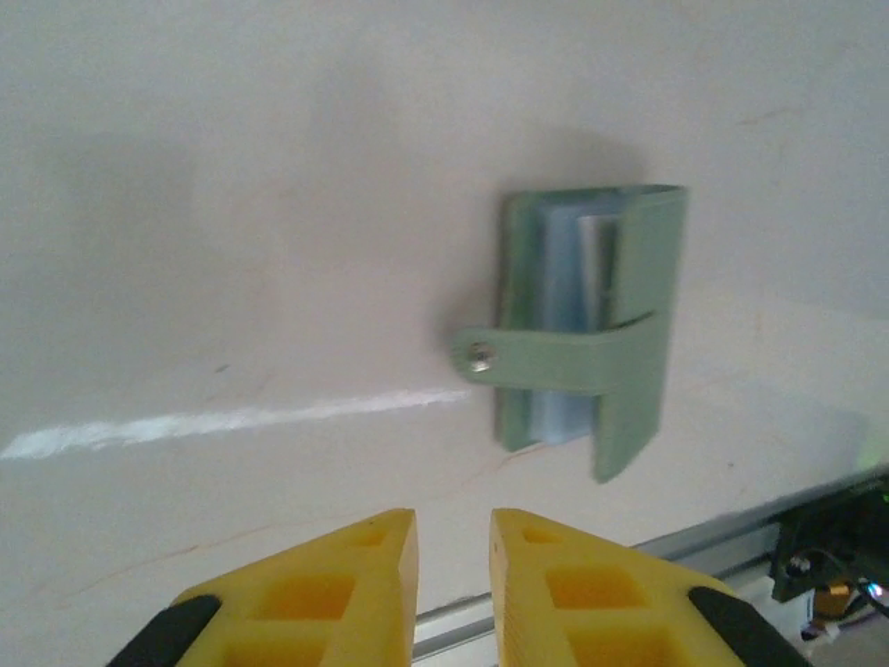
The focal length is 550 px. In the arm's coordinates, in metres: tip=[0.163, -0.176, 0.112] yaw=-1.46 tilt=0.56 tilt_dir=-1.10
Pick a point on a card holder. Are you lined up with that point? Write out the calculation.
Card holder: pixel (625, 334)
Going straight down, the gripper lands at: (296, 375)
Gap right in the image ≈ 0.100 m
Gap up in the image ≈ 0.008 m
Image right, in the arm's axes = (cos(yaw), sin(yaw)) = (cos(-1.46), sin(-1.46)) = (0.111, -0.994)
Image up, in the arm's axes = (-sin(yaw), cos(yaw)) = (0.994, 0.111)
Move = gap right × image right + gap up × image up = 0.100 × (0.111, -0.994) + 0.008 × (0.994, 0.111) = (0.019, -0.099) m
Target = tip + move = (0.163, -0.176) + (0.019, -0.099) = (0.182, -0.275) m
Length of the move = √(0.019² + (-0.099)²) = 0.101 m
Lined up (within 0.02 m)? 0.101 ≥ 0.02, so no
